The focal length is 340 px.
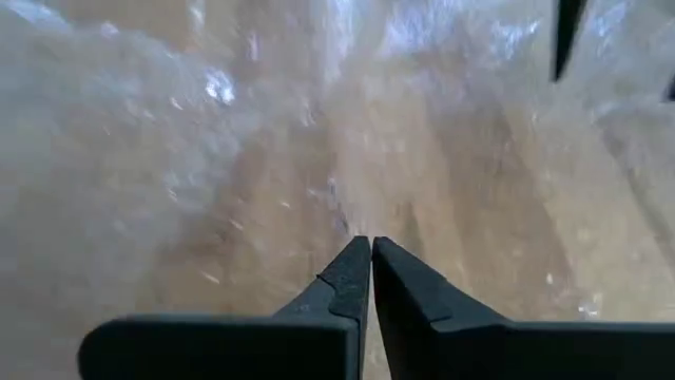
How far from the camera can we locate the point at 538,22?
0.743 ft

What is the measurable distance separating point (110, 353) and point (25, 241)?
0.133 m

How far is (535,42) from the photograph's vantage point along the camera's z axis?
215 millimetres

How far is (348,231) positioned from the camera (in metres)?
0.141

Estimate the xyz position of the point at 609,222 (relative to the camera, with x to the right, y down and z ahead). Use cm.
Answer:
(11.9, 1.3, 15.0)

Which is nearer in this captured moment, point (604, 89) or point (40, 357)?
point (40, 357)

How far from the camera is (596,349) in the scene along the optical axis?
0.116ft

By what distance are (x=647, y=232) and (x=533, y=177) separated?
52 millimetres

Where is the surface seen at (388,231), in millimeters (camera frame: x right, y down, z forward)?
(20, 16, 142)

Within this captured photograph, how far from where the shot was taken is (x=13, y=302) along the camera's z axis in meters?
0.117

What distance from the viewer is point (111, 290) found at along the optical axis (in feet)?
0.400

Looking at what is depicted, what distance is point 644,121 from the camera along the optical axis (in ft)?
0.605

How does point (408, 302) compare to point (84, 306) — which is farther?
point (84, 306)

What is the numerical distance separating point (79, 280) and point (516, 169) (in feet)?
0.618

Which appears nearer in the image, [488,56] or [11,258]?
[11,258]

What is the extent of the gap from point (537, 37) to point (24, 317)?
0.960 feet

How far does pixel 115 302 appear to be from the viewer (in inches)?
4.71
